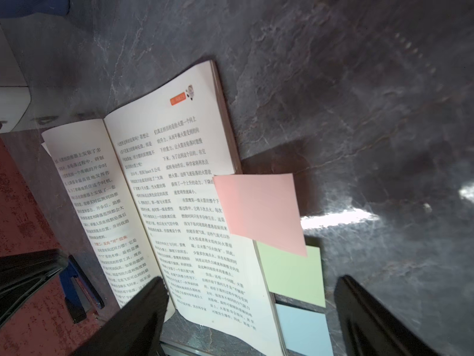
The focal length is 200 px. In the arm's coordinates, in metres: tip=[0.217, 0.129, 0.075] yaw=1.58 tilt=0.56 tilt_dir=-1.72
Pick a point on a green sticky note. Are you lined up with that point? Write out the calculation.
Green sticky note: pixel (292, 272)
Where the gripper would land: (292, 227)
Gap right in the picture ≈ 0.001 m
Gap up in the picture ≈ -0.046 m
Picture right, in the arm's axes = (cos(yaw), sin(yaw)) = (cos(1.58), sin(1.58)) = (-0.009, 1.000)
Picture up, in the arm's axes = (-sin(yaw), cos(yaw)) = (-1.000, -0.009)
Move = gap right * picture right + gap up * picture up = 0.001 * (-0.009, 1.000) + (-0.046) * (-1.000, -0.009) = (0.046, 0.001) m
New position = tip + move = (0.217, 0.129) + (0.046, 0.001) = (0.263, 0.130) m
Length of the move = sqrt(0.046^2 + 0.001^2) = 0.046 m
Lined up (within 0.02 m)? 0.046 >= 0.02, so no
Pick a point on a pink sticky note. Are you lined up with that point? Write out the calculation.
Pink sticky note: pixel (259, 203)
Where the gripper would land: (292, 227)
Gap right in the picture ≈ -0.028 m
Gap up in the picture ≈ 0.008 m
Picture right, in the arm's axes = (cos(yaw), sin(yaw)) = (cos(1.58), sin(1.58)) = (-0.009, 1.000)
Picture up, in the arm's axes = (-sin(yaw), cos(yaw)) = (-1.000, -0.009)
Move = gap right * picture right + gap up * picture up = -0.028 * (-0.009, 1.000) + 0.008 * (-1.000, -0.009) = (-0.008, -0.028) m
New position = tip + move = (0.217, 0.129) + (-0.008, -0.028) = (0.209, 0.101) m
Length of the move = sqrt((-0.008)^2 + (-0.028)^2) = 0.029 m
Lined up (within 0.02 m)? 0.029 >= 0.02, so no
